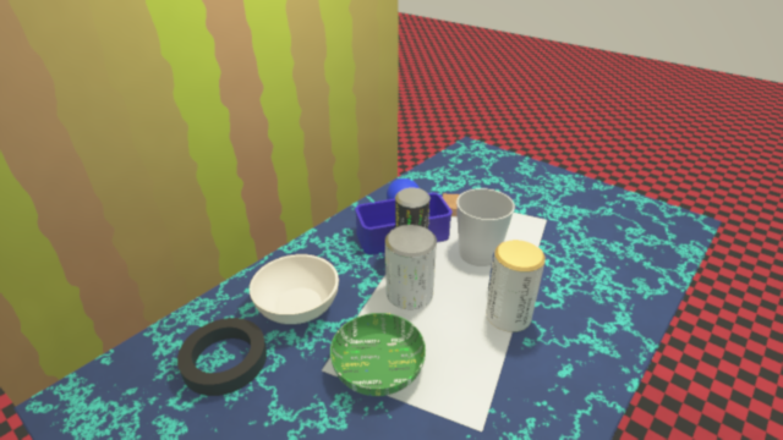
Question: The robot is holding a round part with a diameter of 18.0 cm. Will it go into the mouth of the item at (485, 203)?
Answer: No

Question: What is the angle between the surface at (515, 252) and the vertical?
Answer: 90°

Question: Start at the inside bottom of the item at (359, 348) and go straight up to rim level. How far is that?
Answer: 2.9 cm

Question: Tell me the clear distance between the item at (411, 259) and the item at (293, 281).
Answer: 7.2 cm

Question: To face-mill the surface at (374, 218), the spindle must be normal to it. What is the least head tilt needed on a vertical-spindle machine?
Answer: 90°

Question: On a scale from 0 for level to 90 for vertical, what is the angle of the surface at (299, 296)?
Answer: 0°

